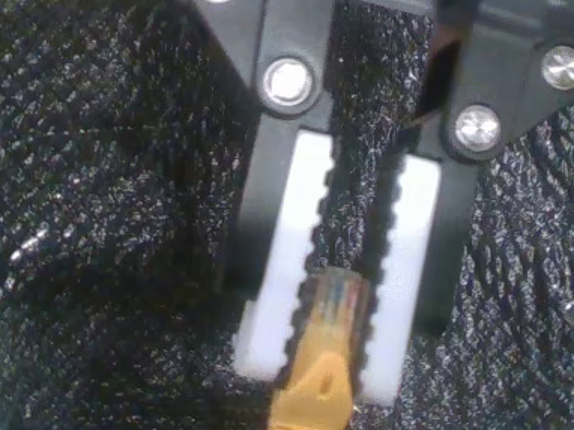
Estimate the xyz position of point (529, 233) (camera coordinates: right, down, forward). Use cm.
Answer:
(12.4, 1.0, 46.8)

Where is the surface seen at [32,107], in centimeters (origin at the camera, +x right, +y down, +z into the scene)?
(-12.7, -5.4, 46.1)

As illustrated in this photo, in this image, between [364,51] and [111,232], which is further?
[364,51]

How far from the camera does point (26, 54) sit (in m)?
0.467

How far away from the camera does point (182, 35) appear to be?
477 mm

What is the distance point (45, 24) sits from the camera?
0.473 metres

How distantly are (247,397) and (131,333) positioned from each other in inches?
2.48

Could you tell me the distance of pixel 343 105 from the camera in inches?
18.74

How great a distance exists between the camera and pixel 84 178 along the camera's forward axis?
1.487ft

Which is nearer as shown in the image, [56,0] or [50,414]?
[50,414]

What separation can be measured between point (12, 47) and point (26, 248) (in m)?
0.105

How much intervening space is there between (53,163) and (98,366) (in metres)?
0.103

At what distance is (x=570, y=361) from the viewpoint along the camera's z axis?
0.454 metres

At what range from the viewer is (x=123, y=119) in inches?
18.21

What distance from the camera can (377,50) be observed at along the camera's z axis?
19.17 inches

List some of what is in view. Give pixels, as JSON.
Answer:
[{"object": "orange boot", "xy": [311, 409]}]

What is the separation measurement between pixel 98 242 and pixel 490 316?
197 millimetres
